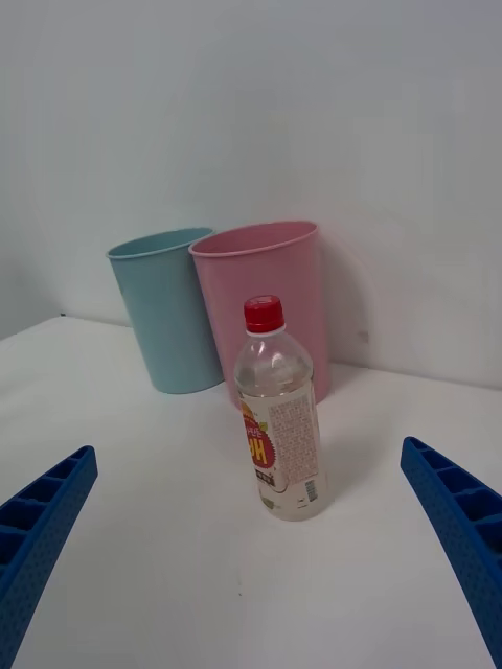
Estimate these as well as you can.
Estimate the extra distance from the camera to the spot at pixel (448,53) compared with the bottle at (278,418). Roughly is fine.

Along the optical axis, the spot at pixel (448,53) is offset behind the bottle at (278,418) by 6 cm.

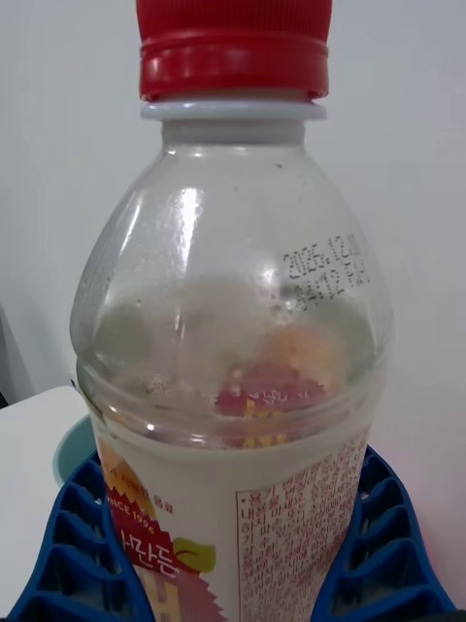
Estimate the extra distance from the camera to the spot at pixel (32,483) compared with the spot at pixel (437,349). Roughly is fine.

Along the optical axis, the spot at pixel (32,483) is offset behind the spot at pixel (437,349) by 38 cm.

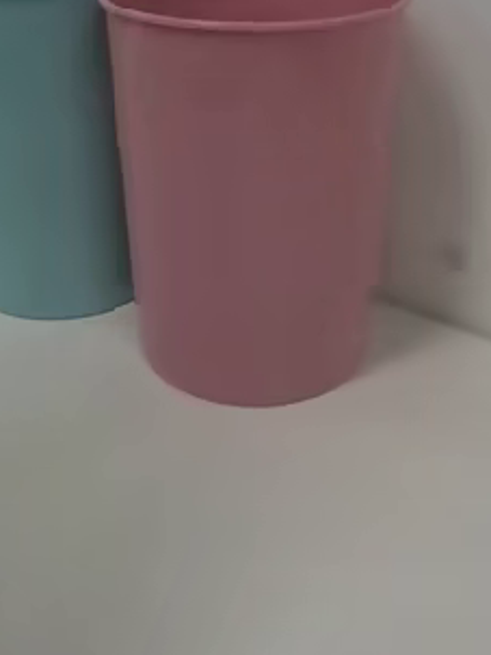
Estimate the extra distance from the camera to the spot at pixel (42,139) compared with the spot at pixel (438,569). Roughly is fine.

Along the optical axis, the spot at pixel (42,139) is offset behind the spot at pixel (438,569) by 10 cm.

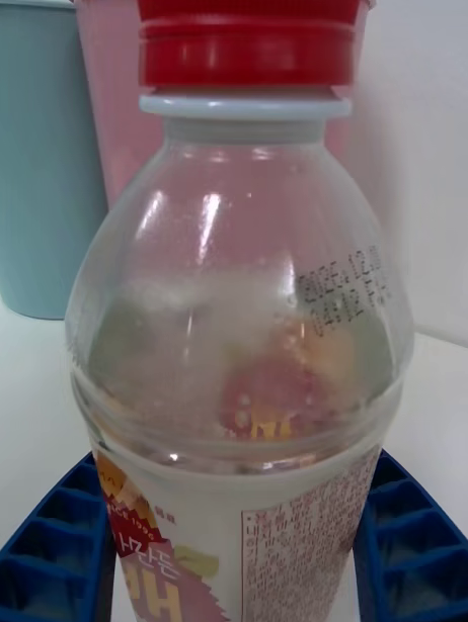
Estimate the extra distance from the camera to the spot at pixel (404,77) compared with the spot at pixel (114,41). Roughly is fine.

Along the optical axis, the spot at pixel (404,77) is offset behind the spot at pixel (114,41) by 10 cm.

